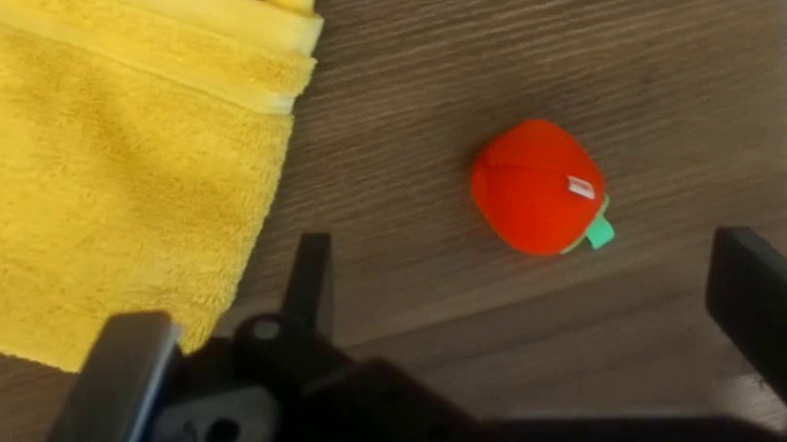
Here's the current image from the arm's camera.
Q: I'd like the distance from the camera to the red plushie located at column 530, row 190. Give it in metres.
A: I'd estimate 0.276 metres.
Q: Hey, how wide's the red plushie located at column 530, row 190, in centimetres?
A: 4.9 centimetres
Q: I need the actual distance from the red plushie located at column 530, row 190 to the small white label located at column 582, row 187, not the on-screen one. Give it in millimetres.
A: It's about 20 millimetres.
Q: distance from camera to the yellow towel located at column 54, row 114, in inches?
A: 10.7 inches, roughly.
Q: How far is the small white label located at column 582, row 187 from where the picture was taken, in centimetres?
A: The small white label located at column 582, row 187 sits about 27.2 centimetres away.
